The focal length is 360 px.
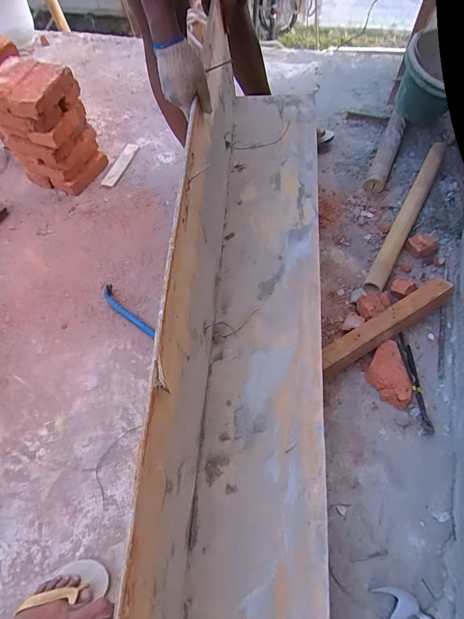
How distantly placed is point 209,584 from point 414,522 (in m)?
0.428

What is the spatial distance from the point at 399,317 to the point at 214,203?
0.526 metres

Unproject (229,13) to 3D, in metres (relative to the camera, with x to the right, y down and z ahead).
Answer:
(-0.005, -0.759, 0.916)

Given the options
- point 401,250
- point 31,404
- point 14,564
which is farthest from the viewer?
point 401,250

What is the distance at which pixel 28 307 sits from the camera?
3.514 feet

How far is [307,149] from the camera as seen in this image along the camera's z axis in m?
0.994

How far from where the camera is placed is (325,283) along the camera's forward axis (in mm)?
1040

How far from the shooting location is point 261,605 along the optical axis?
607 mm

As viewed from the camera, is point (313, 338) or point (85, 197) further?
point (85, 197)

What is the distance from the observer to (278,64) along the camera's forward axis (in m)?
1.578

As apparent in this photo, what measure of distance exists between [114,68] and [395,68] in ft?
4.167

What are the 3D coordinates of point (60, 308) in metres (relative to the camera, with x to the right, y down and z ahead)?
(-0.507, -0.003, 1.057)

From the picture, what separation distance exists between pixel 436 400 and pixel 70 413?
89.5 centimetres

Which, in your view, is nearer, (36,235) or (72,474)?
(72,474)

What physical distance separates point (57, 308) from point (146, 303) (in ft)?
0.871

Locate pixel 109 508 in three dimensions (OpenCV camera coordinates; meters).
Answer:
(-0.276, 0.445, 0.802)

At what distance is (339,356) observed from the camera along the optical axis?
84.6 centimetres

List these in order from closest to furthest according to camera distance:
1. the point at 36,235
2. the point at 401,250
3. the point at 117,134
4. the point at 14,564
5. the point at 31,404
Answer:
the point at 14,564 → the point at 31,404 → the point at 401,250 → the point at 36,235 → the point at 117,134

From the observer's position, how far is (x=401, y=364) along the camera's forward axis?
0.844m

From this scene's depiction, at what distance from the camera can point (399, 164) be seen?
1171mm

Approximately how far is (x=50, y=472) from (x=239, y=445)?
47.4 centimetres

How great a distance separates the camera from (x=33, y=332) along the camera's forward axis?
1026 mm

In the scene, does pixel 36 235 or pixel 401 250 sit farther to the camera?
pixel 36 235
